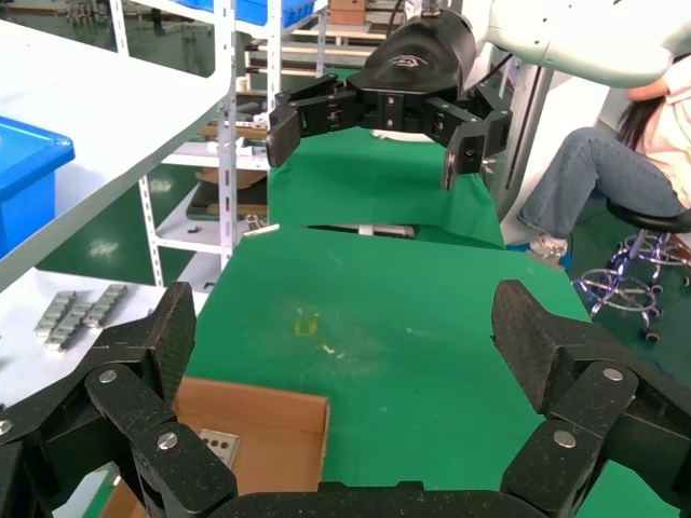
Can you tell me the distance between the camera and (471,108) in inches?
12.21

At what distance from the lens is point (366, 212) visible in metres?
1.468

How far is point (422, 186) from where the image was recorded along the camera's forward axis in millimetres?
1410

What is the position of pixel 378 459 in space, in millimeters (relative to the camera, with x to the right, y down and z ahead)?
(36, 223, 523)

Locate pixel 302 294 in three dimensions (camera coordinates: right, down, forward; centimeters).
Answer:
(-7.0, 5.7, 75.7)

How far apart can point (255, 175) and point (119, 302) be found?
3.497 ft

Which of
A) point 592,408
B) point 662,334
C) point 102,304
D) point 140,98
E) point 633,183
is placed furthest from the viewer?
point 662,334

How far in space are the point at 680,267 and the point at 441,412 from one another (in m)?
2.738

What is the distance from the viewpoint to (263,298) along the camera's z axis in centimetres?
73.8

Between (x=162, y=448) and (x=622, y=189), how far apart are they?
1.956m

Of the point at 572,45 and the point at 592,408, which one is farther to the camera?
the point at 572,45

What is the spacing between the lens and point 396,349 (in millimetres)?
675

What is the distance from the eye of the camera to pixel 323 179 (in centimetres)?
141.1

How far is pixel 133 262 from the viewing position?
2.162m

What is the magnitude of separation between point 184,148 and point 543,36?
128.3cm

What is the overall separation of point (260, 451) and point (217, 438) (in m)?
0.051

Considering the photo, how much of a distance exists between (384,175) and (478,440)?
3.128ft

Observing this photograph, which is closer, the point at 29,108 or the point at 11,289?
the point at 29,108

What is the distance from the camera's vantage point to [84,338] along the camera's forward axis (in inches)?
30.81

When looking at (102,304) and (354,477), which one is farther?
(102,304)

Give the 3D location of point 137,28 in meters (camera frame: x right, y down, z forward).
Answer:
(-2.608, -2.892, 5.703)

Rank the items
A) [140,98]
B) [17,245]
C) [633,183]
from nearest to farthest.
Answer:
[17,245]
[140,98]
[633,183]

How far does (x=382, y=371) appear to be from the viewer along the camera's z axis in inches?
25.00
